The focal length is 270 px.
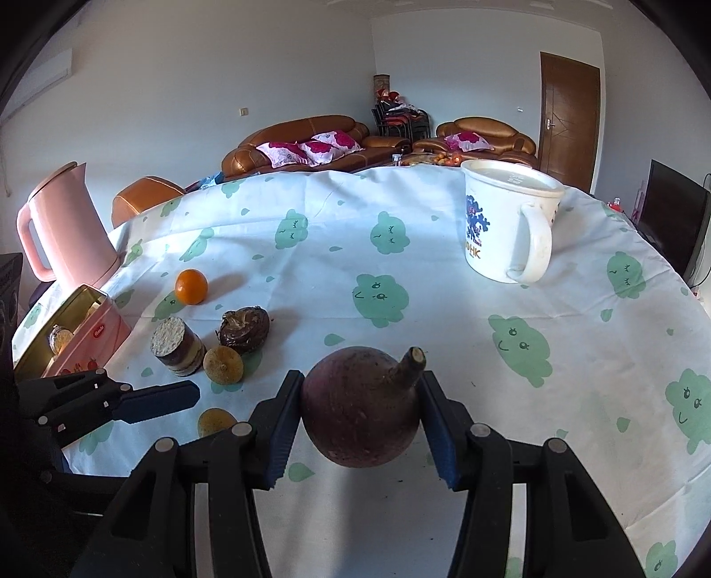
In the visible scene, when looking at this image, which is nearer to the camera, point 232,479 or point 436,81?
point 232,479

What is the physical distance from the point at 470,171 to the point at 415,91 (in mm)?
4407

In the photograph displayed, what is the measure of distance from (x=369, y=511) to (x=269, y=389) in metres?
0.10

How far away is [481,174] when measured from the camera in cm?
18.0

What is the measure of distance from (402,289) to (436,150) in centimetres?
323.8

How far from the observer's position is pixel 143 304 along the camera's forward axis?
0.25 metres

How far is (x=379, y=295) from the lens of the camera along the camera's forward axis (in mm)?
222

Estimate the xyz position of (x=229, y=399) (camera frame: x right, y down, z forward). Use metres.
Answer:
(-0.085, 0.061, 0.158)

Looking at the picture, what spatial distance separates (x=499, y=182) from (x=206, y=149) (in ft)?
9.23

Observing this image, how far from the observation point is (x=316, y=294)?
0.754 ft

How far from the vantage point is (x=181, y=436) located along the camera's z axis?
0.441 feet

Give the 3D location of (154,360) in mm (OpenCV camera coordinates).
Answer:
(-177, 47, 184)

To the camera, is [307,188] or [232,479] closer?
[232,479]

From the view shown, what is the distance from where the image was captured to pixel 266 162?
211.1cm

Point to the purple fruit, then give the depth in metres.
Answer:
[360, 407], 0.089 metres

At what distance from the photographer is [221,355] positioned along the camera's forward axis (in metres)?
0.16

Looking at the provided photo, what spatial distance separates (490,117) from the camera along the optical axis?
2.82 m

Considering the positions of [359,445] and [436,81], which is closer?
[359,445]
